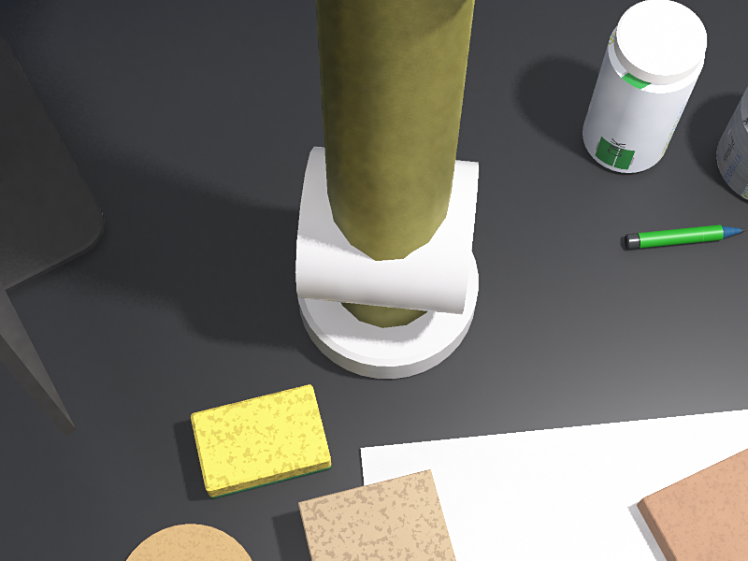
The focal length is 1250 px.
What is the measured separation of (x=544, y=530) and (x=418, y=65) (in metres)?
0.38

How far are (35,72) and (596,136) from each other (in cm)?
44.0

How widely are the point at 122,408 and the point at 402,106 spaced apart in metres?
0.37

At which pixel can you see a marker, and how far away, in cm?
(680, 237), 91.4 cm

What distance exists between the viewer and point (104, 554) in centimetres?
83.5

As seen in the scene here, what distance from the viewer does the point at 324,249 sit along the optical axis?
2.491ft

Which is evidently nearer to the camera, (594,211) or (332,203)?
(332,203)

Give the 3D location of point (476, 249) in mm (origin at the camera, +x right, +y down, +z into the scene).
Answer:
(76, -23, 922)

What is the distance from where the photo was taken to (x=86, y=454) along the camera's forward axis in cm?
86.2

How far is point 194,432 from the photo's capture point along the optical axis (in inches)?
33.15

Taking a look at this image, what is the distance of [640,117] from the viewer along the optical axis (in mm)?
865

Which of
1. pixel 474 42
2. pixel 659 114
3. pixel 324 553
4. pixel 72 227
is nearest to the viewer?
pixel 324 553

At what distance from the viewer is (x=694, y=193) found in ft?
3.08

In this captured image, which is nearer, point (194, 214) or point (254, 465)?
point (254, 465)

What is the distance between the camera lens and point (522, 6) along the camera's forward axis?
1.01m

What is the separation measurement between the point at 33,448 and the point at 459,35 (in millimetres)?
458

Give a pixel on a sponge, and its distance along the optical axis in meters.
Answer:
(261,441), 0.838 meters

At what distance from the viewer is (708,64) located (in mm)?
984

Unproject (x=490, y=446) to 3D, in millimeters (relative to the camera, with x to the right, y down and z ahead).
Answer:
(80, 115, 860)
